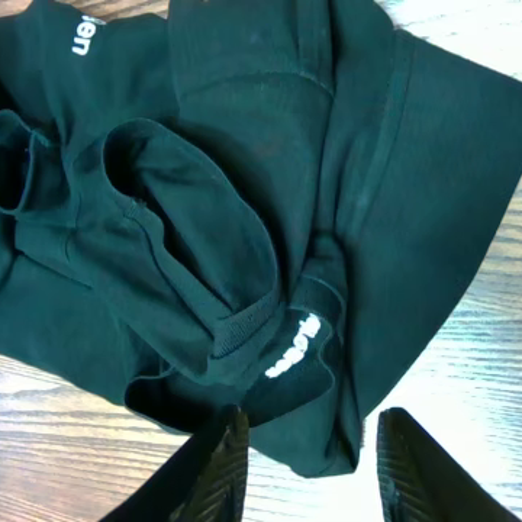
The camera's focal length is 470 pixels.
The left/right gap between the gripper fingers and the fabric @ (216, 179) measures 4.3 cm to the left.
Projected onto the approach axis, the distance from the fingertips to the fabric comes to 13.6 cm.
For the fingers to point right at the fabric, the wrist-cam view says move up.
